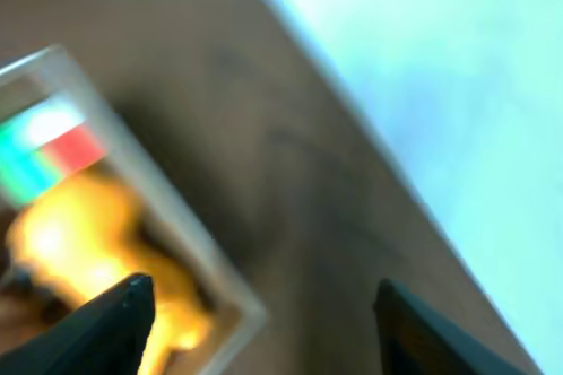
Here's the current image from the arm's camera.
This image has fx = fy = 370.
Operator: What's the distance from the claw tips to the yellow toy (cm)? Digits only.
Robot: 15.0
